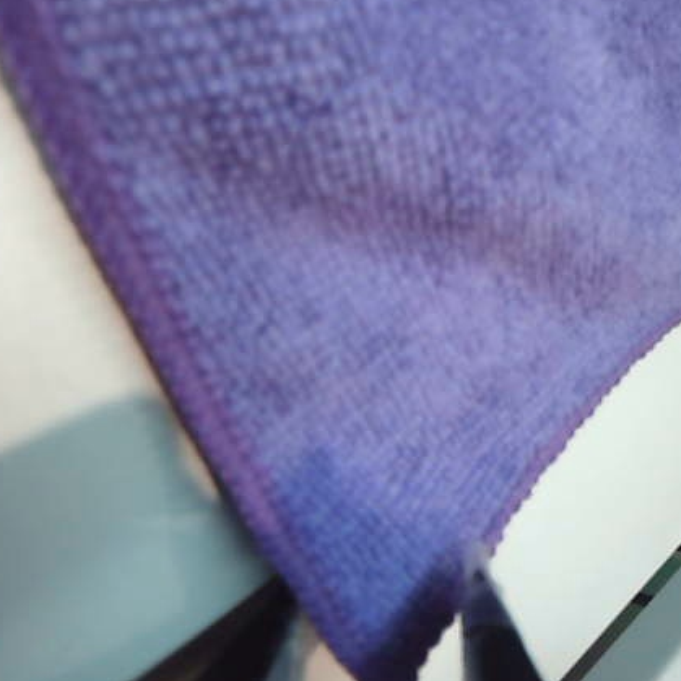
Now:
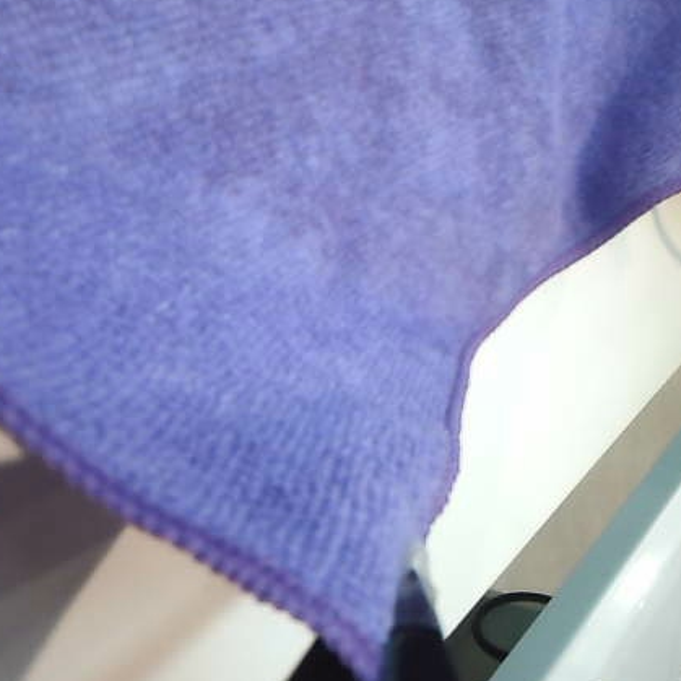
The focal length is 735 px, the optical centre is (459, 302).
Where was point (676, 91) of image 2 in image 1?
out of view
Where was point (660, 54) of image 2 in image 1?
out of view
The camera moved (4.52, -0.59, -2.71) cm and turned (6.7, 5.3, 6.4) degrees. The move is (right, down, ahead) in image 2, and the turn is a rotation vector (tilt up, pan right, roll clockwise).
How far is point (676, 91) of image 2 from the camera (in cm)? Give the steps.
Match in image 1: out of view, so can't triangulate
Estimated depth ~ 24.2 cm
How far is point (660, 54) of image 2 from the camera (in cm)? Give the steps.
Match in image 1: out of view, so can't triangulate
Estimated depth ~ 24.6 cm
